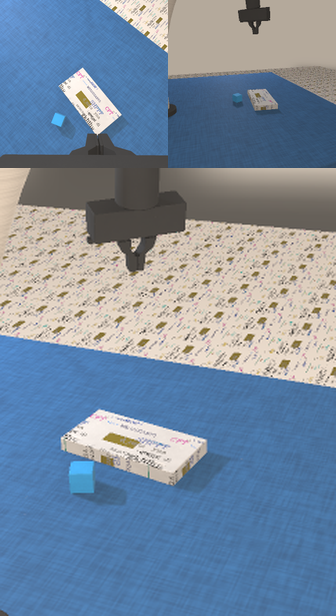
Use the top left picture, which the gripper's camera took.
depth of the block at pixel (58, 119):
37.7 cm
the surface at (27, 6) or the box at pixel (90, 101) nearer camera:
The box at pixel (90, 101)
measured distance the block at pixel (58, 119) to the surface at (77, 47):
24.9 cm
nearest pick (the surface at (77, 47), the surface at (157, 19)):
The surface at (77, 47)
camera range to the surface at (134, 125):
40.6 cm
